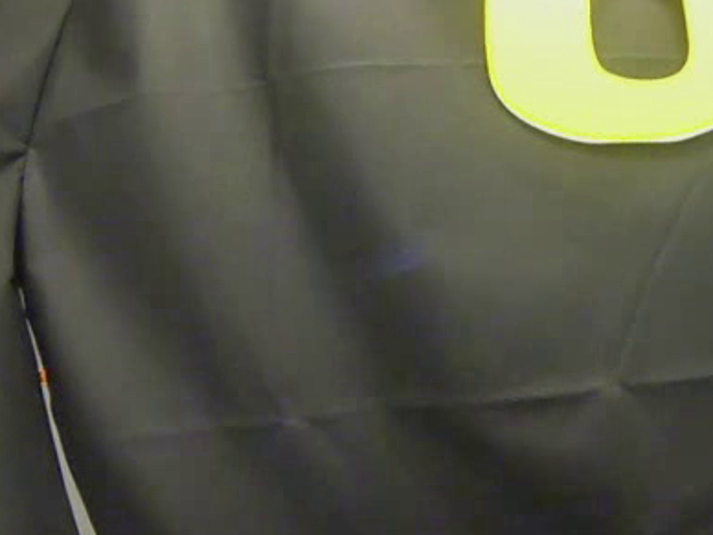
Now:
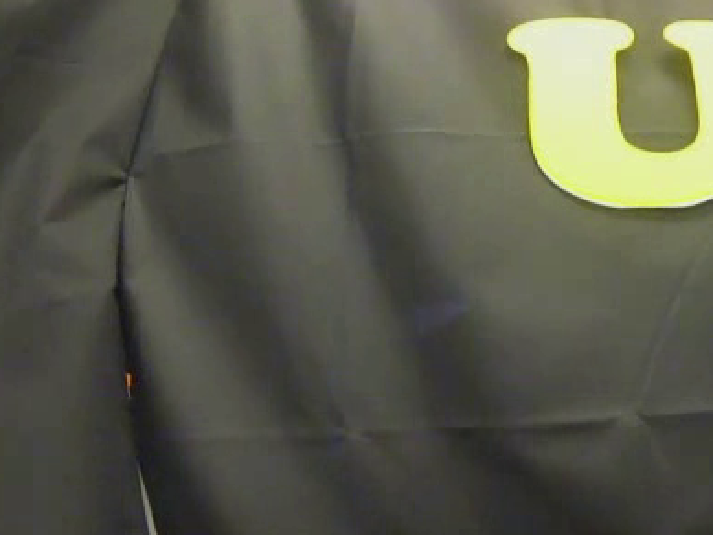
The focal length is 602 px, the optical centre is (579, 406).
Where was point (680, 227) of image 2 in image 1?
[667, 166]
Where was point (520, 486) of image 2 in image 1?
[488, 470]
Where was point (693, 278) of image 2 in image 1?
[683, 225]
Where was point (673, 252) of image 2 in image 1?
[658, 197]
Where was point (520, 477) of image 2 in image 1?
[487, 460]
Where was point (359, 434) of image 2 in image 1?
[300, 421]
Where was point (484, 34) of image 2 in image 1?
out of view
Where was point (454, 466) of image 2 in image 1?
[411, 451]
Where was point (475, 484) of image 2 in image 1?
[436, 470]
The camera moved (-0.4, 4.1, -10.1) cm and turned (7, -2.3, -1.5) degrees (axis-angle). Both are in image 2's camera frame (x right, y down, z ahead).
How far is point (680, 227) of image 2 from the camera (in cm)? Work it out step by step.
In image 1: (667, 166)
Lens distortion: too large to triangulate
Depth by eye: about 69.3 cm
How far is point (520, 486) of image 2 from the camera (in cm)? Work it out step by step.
In image 1: (488, 470)
Lens distortion: too large to triangulate
Depth by eye: about 71.2 cm
